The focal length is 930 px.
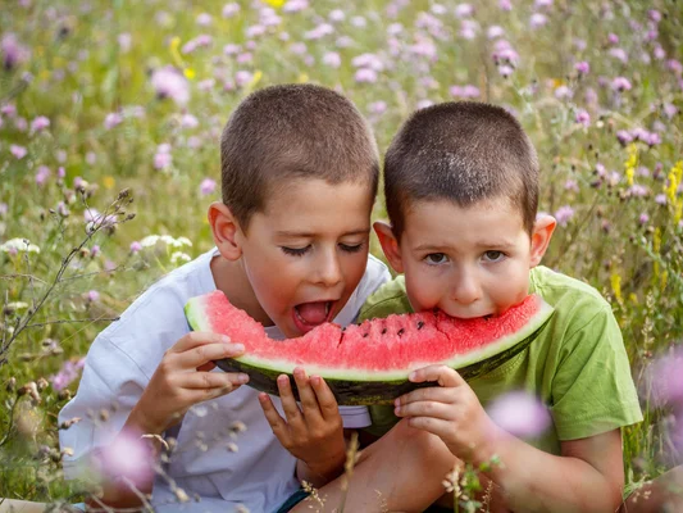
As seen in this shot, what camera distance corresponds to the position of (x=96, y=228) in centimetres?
237

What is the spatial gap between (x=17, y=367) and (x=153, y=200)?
172cm

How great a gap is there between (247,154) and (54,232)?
0.91m

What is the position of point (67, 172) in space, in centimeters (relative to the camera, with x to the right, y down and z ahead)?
(-151, -46, 513)

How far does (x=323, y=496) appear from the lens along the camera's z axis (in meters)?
2.54

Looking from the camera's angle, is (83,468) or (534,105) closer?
(83,468)

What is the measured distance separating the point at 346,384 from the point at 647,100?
2679 millimetres

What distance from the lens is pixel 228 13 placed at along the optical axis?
5.16 m

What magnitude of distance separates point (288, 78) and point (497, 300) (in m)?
3.06

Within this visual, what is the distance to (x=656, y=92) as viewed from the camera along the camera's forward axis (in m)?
4.40

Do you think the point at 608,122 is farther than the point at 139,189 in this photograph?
No

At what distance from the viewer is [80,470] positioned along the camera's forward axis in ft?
7.89

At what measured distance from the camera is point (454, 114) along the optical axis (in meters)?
2.60

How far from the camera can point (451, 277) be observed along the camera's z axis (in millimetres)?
2384

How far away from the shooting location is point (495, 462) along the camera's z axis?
6.06 ft

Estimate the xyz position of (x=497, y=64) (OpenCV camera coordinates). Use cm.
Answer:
(58, -71, 346)

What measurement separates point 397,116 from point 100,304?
198 centimetres

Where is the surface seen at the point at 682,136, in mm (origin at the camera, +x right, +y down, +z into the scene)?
(1261, -443, 3427)

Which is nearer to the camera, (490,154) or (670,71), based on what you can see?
(490,154)

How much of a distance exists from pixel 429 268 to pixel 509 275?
205 millimetres

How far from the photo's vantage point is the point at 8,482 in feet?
9.13

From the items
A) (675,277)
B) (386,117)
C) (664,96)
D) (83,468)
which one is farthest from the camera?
(386,117)

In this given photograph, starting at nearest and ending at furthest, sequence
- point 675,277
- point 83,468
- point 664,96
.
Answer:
point 83,468, point 675,277, point 664,96
